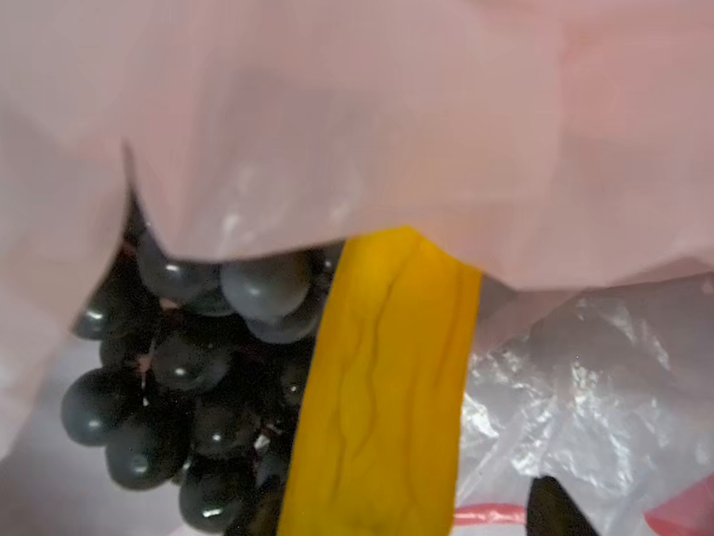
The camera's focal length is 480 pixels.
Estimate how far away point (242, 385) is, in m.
0.124
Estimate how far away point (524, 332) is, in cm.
15.3
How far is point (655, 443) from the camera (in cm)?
15.2
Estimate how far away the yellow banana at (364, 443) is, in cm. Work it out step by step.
Physical span ≈ 2.7 cm
Endpoints: (297, 433), (458, 457)
Span in the image = √((458 − 297)² + (457 − 433)²) = 163 px
Distance from the camera = focal length × physical span / span in the image = 480 × 2.7 / 163 = 8.0 cm
